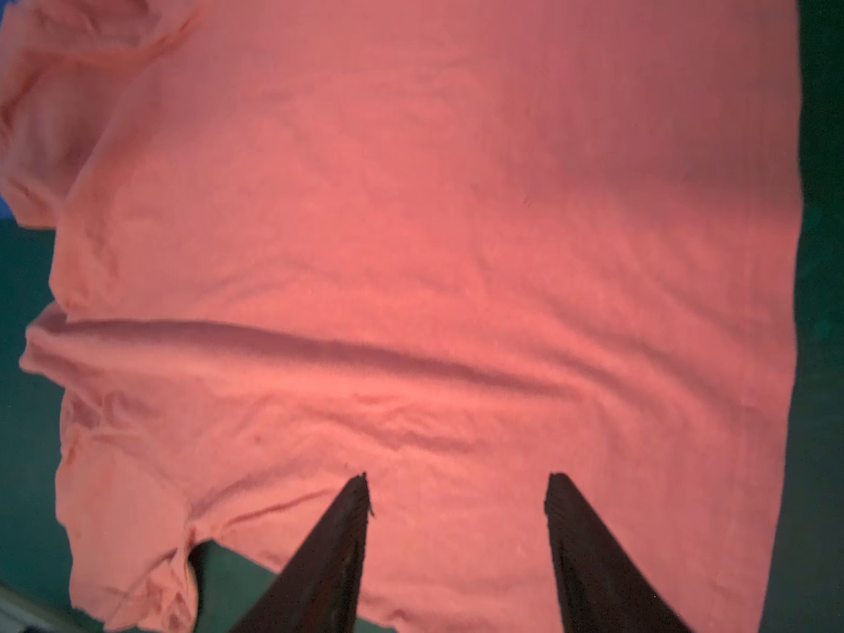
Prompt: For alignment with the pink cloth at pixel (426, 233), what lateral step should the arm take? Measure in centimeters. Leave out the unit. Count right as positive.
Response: -1

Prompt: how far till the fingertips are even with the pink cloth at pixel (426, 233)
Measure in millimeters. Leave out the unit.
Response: 172

